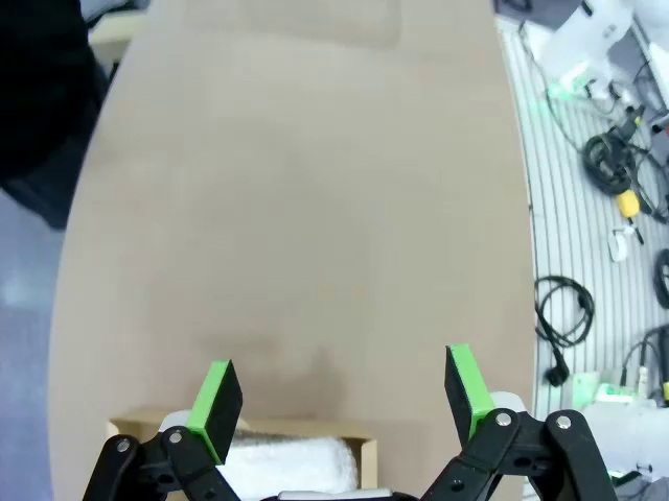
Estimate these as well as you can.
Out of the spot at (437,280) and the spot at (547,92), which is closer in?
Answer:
the spot at (437,280)
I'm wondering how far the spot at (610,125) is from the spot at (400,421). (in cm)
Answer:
85.5 cm
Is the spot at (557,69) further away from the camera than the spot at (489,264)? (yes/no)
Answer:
yes
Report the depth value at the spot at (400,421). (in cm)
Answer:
39.5 cm
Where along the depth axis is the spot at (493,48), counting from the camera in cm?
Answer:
54.3 cm
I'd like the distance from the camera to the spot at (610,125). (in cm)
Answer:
73.1 cm
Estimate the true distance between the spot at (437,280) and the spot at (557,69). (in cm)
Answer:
64.6 cm
